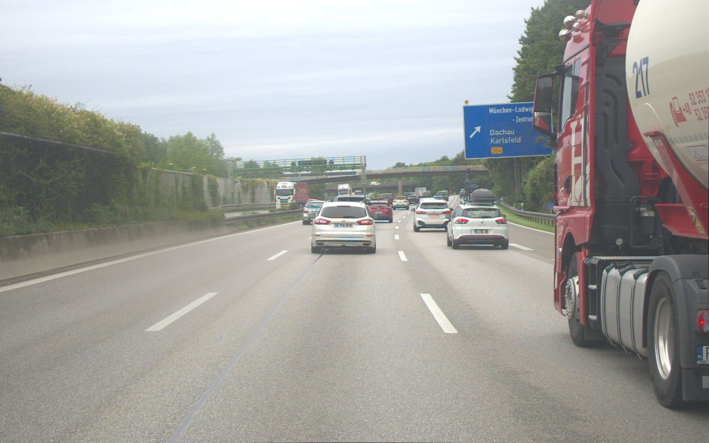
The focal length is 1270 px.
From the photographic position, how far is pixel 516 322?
15.8 metres

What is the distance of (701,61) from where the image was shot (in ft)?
26.9

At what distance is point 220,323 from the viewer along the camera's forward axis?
15358 millimetres

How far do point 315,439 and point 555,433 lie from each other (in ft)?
5.18

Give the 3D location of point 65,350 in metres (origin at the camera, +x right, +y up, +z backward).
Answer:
(-2.86, -1.33, -12.66)

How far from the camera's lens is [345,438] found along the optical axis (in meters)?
8.08

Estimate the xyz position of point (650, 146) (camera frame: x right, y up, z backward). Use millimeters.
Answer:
(2666, 630, -11296)

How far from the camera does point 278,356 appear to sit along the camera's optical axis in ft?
40.4

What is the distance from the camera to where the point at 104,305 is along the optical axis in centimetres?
1787

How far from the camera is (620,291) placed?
11280mm

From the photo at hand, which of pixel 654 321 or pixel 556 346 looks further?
pixel 556 346

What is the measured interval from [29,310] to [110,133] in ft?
60.9

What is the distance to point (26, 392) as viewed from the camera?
9906 millimetres

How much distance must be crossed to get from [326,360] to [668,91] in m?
4.45

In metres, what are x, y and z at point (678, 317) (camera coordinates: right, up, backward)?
(2.27, -0.70, -8.83)

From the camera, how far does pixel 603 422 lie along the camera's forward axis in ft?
28.8

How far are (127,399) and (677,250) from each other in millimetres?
5013

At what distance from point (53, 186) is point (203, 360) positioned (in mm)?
18972

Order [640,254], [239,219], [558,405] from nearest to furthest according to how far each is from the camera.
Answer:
[558,405] < [640,254] < [239,219]

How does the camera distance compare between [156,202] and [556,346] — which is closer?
[556,346]

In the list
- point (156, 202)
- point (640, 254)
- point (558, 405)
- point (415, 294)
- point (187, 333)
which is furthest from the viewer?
point (156, 202)

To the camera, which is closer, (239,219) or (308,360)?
(308,360)

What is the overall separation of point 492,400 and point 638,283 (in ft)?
5.84
